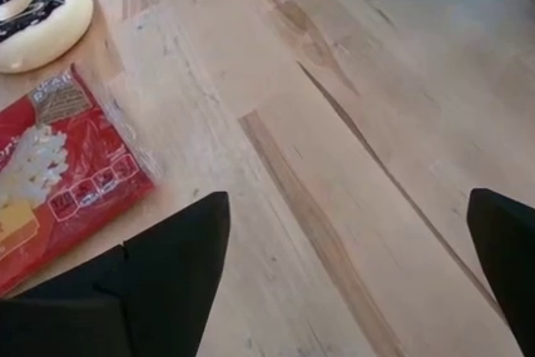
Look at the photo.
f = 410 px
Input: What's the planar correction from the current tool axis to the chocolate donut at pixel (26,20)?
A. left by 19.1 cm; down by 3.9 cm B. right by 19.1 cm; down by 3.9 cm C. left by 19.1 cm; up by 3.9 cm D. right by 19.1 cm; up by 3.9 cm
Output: C
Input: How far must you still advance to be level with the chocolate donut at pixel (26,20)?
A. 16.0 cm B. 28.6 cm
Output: A
